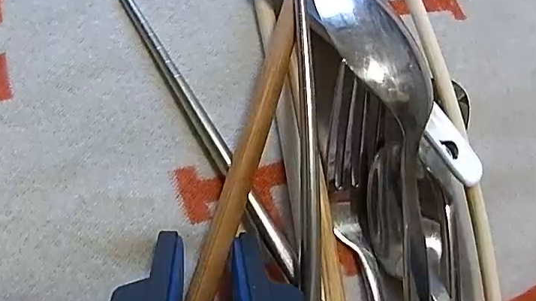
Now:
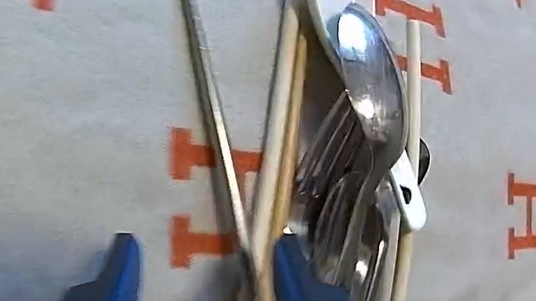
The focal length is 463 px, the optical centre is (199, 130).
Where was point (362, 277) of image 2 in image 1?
[438, 253]
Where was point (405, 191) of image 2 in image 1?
[449, 144]
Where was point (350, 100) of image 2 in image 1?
[352, 70]
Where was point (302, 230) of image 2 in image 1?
[353, 228]
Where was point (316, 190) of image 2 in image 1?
[354, 179]
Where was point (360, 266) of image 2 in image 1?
[431, 242]
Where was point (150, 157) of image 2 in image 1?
[161, 209]
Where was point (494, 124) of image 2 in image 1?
[523, 32]
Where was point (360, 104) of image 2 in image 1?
[366, 70]
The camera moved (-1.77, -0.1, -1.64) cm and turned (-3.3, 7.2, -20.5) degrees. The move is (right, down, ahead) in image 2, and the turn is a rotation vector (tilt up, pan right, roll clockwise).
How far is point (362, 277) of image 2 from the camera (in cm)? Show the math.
In image 1: (438, 253)
Lens distortion: too large to triangulate
Depth by eye ≈ 15.3 cm
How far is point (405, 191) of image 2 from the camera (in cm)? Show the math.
In image 1: (449, 144)
Lens distortion: too large to triangulate
Depth by eye ≈ 15.8 cm
